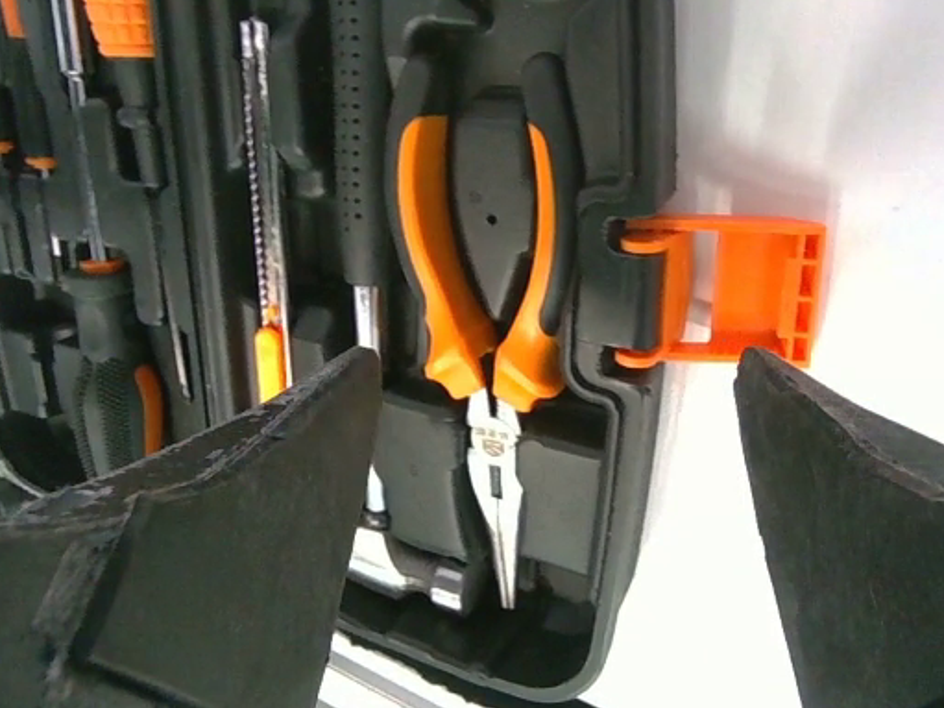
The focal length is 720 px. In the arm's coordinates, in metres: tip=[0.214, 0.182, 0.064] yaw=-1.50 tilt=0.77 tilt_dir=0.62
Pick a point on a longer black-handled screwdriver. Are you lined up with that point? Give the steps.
Longer black-handled screwdriver: at (119, 407)
Where the gripper would land if it went straight down: (609, 321)
Offset right in the picture ≈ -0.202 m
Offset up in the picture ≈ -0.065 m
Picture right, in the arm's axes = (cos(yaw), sin(yaw)) = (cos(-1.50), sin(-1.50)) = (0.071, -0.997)
Picture up, in the arm's axes = (-sin(yaw), cos(yaw)) = (0.997, 0.071)
Move = offset right · picture right + offset up · picture up = -0.202 · (0.071, -0.997) + (-0.065) · (0.997, 0.071) = (-0.079, 0.197) m
New position = tip + move = (0.214, 0.182) + (-0.079, 0.197) = (0.135, 0.379) m
Distance to move = √((-0.079)² + 0.197²) = 0.212 m
Lined up (within 0.02 m)? 0.212 ≥ 0.02, so no
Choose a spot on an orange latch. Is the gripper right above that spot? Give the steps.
Orange latch: at (767, 256)
Where the gripper would land if it went straight down: (609, 321)
Offset right in the picture ≈ 0.032 m
Offset up in the picture ≈ 0.015 m
Picture right, in the arm's axes = (cos(yaw), sin(yaw)) = (cos(-1.50), sin(-1.50)) = (0.071, -0.997)
Picture up, in the arm's axes = (-sin(yaw), cos(yaw)) = (0.997, 0.071)
Move = offset right · picture right + offset up · picture up = 0.032 · (0.071, -0.997) + 0.015 · (0.997, 0.071) = (0.017, -0.031) m
New position = tip + move = (0.214, 0.182) + (0.017, -0.031) = (0.231, 0.151) m
Distance to move = √(0.017² + (-0.031)²) = 0.035 m
Lined up (within 0.02 m)? 0.035 ≥ 0.02, so no
